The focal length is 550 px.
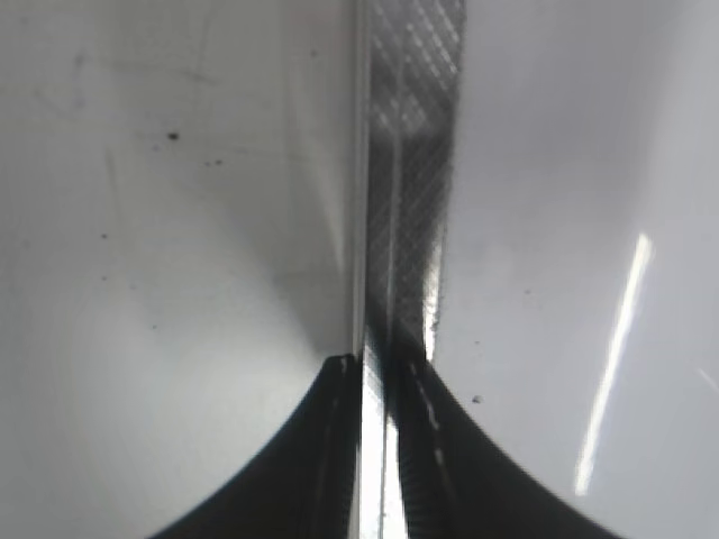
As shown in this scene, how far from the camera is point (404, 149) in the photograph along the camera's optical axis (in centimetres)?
10.5

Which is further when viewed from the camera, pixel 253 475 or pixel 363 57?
pixel 363 57

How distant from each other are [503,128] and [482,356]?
0.053 m

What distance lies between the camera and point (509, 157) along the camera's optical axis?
0.354 feet

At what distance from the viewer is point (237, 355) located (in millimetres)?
126

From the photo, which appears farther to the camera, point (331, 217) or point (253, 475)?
point (331, 217)

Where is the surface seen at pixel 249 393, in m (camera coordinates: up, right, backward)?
(-0.033, -0.026, -0.130)

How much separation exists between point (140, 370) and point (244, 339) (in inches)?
0.94

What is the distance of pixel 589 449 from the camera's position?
0.147 metres

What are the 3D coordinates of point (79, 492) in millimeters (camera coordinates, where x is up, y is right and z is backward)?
(-59, -69, -137)

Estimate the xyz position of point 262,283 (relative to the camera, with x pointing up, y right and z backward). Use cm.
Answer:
(-0.7, -2.1, -11.9)

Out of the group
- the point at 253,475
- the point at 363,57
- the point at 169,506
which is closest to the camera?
the point at 253,475

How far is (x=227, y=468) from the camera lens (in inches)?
5.47

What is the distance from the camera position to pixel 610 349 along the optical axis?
5.20 inches

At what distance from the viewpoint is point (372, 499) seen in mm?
139

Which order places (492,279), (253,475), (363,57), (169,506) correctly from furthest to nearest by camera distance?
1. (169,506)
2. (492,279)
3. (363,57)
4. (253,475)

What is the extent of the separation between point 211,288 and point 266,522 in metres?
0.063

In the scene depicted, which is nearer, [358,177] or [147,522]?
[358,177]

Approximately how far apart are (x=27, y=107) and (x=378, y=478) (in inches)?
4.33

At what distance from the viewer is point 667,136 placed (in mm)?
110

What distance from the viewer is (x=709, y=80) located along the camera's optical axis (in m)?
0.108

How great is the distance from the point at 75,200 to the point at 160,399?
0.050m
